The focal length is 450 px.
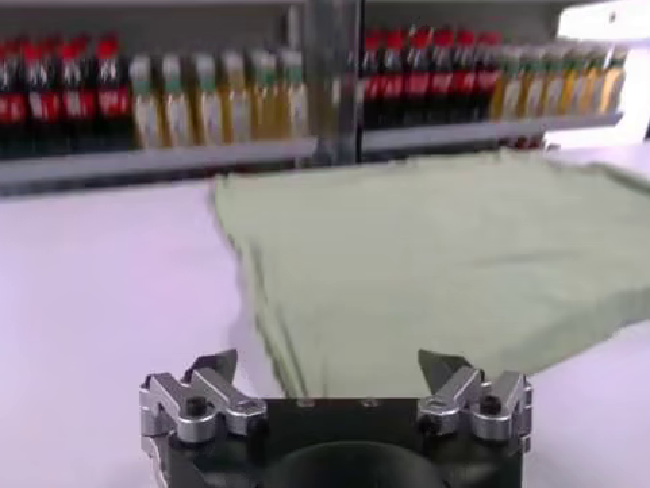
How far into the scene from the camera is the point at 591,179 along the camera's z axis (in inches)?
25.67

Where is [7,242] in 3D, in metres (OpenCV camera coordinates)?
(-0.341, -0.001, 0.458)

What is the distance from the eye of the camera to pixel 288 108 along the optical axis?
1.104m

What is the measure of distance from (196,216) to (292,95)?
0.664 metres

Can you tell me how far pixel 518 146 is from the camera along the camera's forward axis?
1536 mm

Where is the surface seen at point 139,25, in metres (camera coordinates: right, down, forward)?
(-0.497, -0.585, 1.170)

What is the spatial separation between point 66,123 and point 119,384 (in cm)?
88.5

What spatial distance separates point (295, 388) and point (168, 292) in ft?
0.529

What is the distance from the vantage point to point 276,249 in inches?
17.67

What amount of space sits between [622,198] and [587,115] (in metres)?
0.946

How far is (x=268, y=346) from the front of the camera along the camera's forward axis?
321 mm

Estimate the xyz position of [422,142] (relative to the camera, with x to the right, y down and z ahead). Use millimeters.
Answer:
(264, -276, 1240)

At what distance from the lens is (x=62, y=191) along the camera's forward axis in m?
1.159

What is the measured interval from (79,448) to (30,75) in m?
0.945

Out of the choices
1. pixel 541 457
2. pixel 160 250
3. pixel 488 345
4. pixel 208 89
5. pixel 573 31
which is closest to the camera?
pixel 541 457

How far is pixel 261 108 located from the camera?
3.563ft

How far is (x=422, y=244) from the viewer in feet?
1.534

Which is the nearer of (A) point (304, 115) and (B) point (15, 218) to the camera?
(B) point (15, 218)

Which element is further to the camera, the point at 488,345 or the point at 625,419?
the point at 488,345

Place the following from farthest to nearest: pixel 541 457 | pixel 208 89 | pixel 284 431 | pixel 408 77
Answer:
pixel 408 77 > pixel 208 89 > pixel 541 457 > pixel 284 431

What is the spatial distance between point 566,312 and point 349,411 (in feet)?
0.838

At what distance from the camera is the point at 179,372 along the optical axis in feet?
0.974
